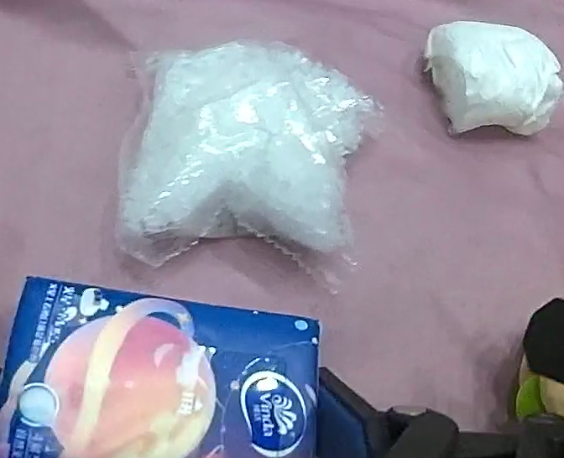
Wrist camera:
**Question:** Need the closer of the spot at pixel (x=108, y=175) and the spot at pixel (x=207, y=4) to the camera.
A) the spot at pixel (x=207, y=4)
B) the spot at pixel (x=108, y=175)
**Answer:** B

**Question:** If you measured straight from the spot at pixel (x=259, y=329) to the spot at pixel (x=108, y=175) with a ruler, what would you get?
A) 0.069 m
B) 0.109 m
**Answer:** A

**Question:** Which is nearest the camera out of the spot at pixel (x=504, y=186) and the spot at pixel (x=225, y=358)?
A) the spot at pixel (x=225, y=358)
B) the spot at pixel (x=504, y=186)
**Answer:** A

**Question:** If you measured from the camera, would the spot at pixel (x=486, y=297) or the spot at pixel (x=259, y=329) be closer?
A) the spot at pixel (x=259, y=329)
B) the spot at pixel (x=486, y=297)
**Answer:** A

